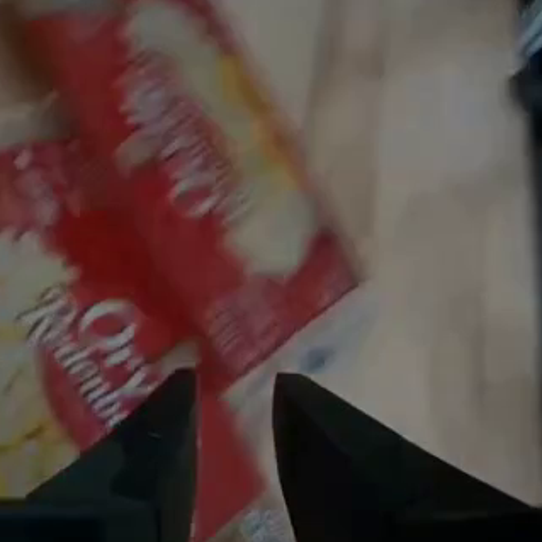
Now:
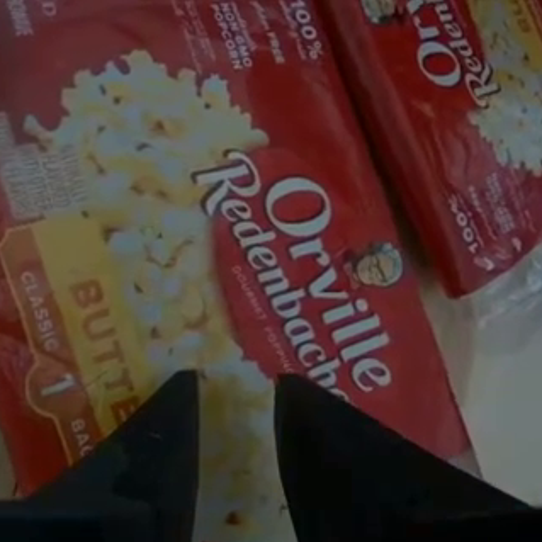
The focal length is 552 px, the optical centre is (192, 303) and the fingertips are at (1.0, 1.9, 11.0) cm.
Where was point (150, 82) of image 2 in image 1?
out of view
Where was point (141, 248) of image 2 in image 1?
out of view
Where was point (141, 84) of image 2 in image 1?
out of view
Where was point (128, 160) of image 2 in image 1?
out of view
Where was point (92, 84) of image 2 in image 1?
out of view
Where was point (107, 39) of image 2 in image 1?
out of view
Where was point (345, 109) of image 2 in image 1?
[137, 241]
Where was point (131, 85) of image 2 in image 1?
out of view
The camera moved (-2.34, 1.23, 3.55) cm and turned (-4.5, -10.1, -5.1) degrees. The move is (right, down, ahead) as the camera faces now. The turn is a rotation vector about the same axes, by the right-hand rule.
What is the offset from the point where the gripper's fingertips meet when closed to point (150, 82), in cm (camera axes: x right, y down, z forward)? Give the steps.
In image 1: out of view, so can't triangulate
Depth by eye ≈ 12.1 cm
Right of the camera = (x - centre x) × depth / focal length = (150 - 192) × 12.1 / 552 = -0.9 cm
Down from the camera = (y - centre y) × depth / focal length = (82 - 303) × 12.1 / 552 = -4.8 cm
From the fingertips = (right, down, depth) - fingertips = (-0.9, -4.8, 12.1) - (1.0, 1.9, 11.0) = (-1.9, -6.7, 1.1) cm
Between the fingers? no
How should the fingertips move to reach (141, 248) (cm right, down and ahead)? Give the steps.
In image 1: out of view, so can't triangulate
Depth by eye ≈ 11.4 cm
Right of the camera = (x - centre x) × depth / focal length = (141 - 192) × 11.4 / 552 = -1.1 cm
Down from the camera = (y - centre y) × depth / focal length = (248 - 303) × 11.4 / 552 = -1.1 cm
From the fingertips = (right, down, depth) - fingertips = (-1.1, -1.1, 11.4) - (1.0, 1.9, 11.0) = (-2.1, -3.0, 0.4) cm
Between the fingers? no
